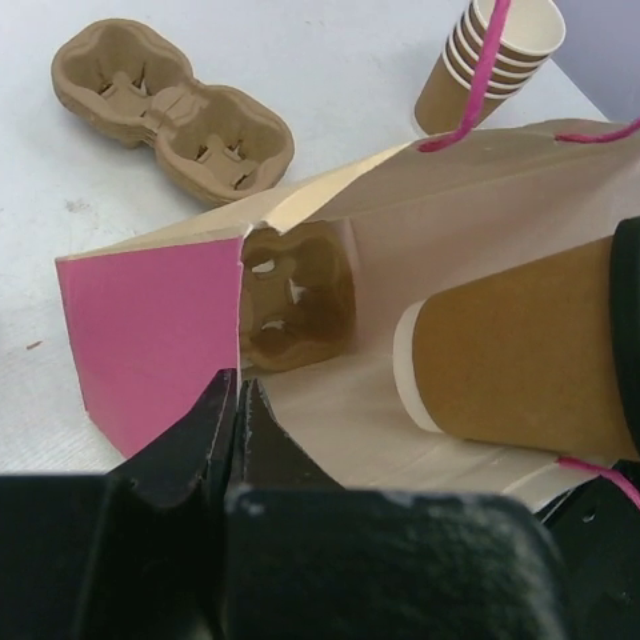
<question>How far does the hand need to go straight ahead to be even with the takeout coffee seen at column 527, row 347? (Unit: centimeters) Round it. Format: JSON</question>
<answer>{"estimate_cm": 3}</answer>
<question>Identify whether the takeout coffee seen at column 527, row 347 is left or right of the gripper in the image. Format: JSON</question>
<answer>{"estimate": "right"}</answer>
